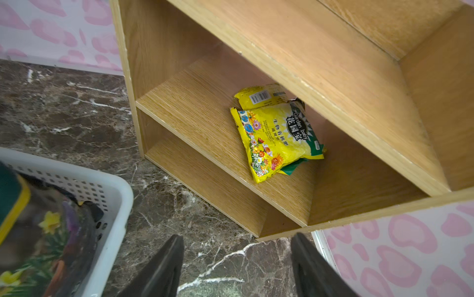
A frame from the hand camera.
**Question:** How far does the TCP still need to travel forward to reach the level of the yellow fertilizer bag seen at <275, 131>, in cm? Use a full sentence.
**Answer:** Only counting the approach direction, the yellow fertilizer bag seen at <275, 131> is forward of the fingertip plane by 18.3cm.

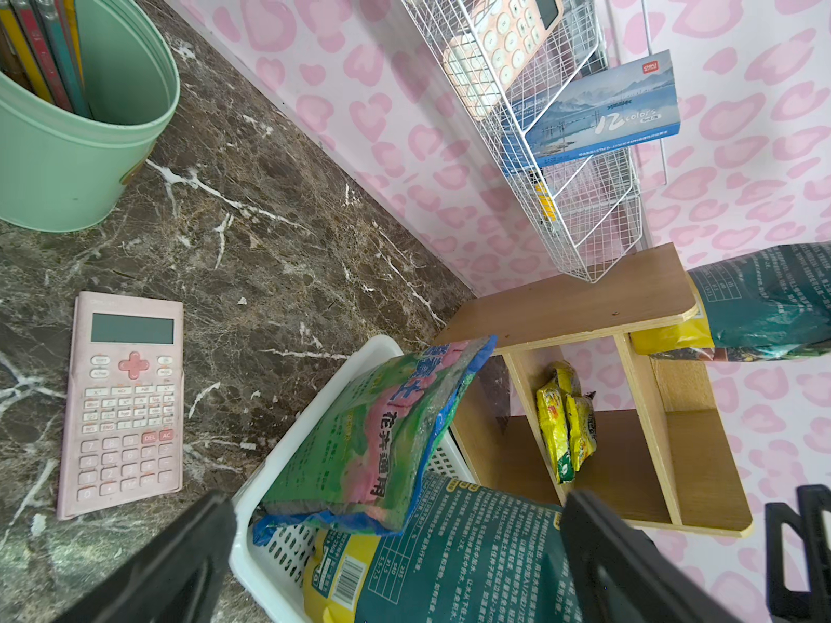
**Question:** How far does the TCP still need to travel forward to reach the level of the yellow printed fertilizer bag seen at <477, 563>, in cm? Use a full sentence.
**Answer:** Only counting the approach direction, the yellow printed fertilizer bag seen at <477, 563> is forward of the fingertip plane by 8.4cm.

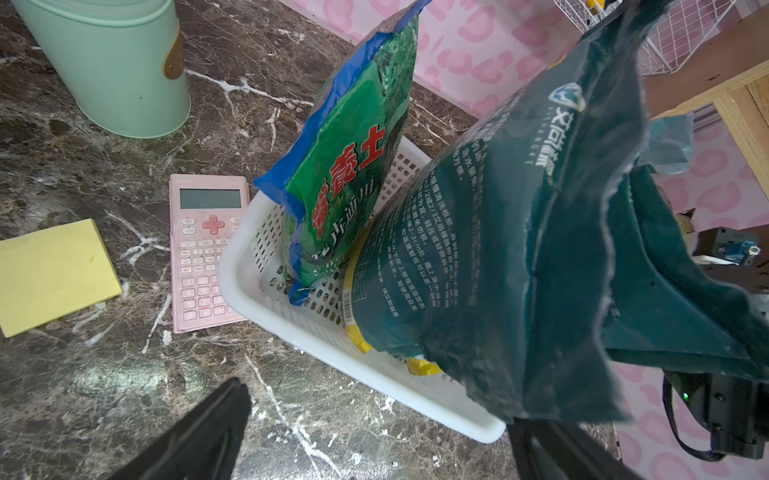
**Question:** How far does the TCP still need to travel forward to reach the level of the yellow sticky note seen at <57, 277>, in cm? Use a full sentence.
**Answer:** Only counting the approach direction, the yellow sticky note seen at <57, 277> is forward of the fingertip plane by 13.8cm.

